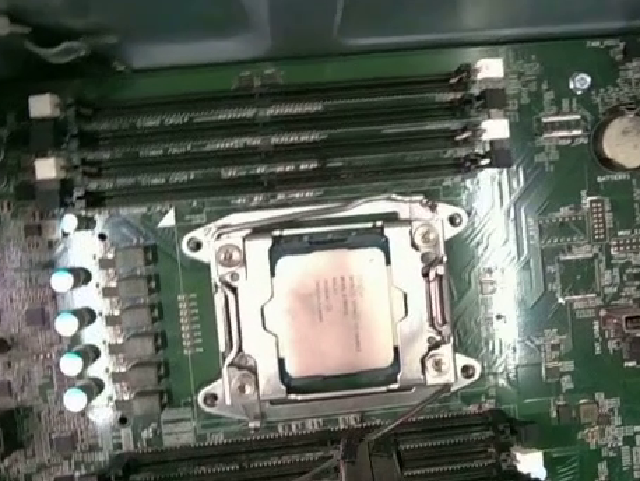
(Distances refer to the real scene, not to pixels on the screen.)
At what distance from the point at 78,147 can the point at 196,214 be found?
0.045 metres

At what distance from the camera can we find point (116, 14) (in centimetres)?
16.0

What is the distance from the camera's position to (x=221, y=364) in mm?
197

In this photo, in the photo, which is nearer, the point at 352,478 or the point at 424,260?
the point at 352,478

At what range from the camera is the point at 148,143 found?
19.7 cm

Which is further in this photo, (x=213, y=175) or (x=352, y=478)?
(x=213, y=175)

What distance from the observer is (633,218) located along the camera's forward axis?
8.13 inches

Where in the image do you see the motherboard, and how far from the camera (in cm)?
[559,252], 20.6 cm

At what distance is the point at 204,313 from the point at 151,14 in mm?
100

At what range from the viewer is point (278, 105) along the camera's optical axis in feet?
0.653

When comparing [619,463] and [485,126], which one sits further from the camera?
[619,463]

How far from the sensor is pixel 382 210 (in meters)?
0.199

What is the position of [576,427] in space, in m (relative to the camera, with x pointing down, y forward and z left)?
(0.071, 0.207, -0.098)

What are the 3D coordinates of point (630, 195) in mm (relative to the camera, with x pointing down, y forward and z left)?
(-17, 206, -118)

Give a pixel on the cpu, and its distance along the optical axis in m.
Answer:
(327,313), 0.194 m

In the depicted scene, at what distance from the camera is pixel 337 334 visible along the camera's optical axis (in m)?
0.195

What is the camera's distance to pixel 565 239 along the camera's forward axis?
206 mm

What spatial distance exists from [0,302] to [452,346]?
162 mm

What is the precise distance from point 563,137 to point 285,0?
11.6cm
